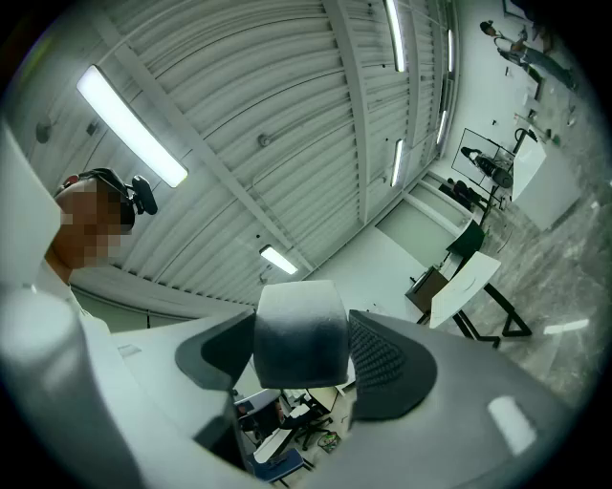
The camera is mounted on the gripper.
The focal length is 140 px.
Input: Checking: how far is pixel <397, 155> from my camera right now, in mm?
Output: 2412
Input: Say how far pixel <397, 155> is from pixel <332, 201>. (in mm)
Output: 1724
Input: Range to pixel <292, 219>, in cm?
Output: 248.2
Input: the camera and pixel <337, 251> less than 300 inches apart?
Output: yes
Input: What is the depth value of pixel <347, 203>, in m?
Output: 3.166
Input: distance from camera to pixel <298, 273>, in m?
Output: 3.941
